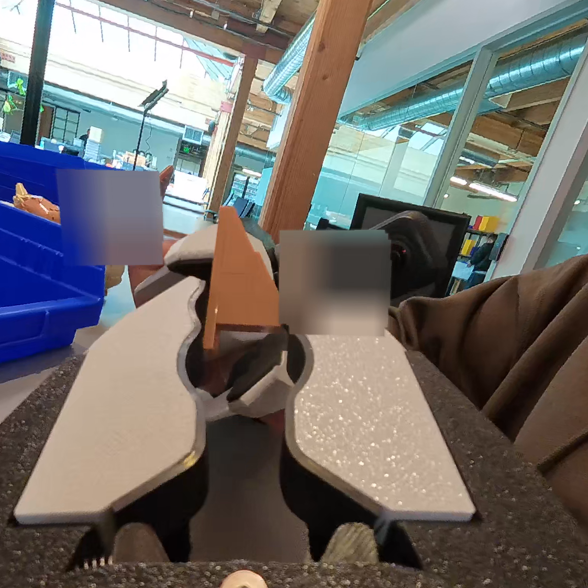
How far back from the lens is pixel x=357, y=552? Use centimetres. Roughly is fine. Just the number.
6

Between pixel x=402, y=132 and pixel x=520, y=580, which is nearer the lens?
pixel x=520, y=580

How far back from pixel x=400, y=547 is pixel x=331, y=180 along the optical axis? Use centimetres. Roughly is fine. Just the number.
508

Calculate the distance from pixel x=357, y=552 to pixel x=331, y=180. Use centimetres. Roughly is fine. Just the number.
527

